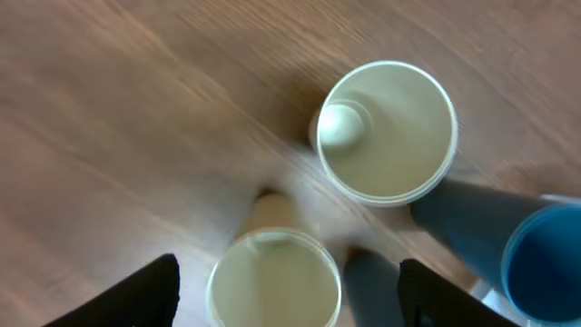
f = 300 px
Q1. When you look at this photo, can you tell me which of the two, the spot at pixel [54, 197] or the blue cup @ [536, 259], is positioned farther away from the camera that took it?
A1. the spot at pixel [54, 197]

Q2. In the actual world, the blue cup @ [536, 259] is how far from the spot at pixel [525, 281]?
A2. 2.4cm

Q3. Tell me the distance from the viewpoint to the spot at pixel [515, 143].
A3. 36.8cm

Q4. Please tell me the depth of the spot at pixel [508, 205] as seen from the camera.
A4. 23.2cm

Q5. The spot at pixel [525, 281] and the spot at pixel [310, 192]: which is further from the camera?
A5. the spot at pixel [310, 192]

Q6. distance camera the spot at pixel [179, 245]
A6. 36.5cm

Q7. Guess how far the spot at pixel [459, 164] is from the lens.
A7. 36.9cm

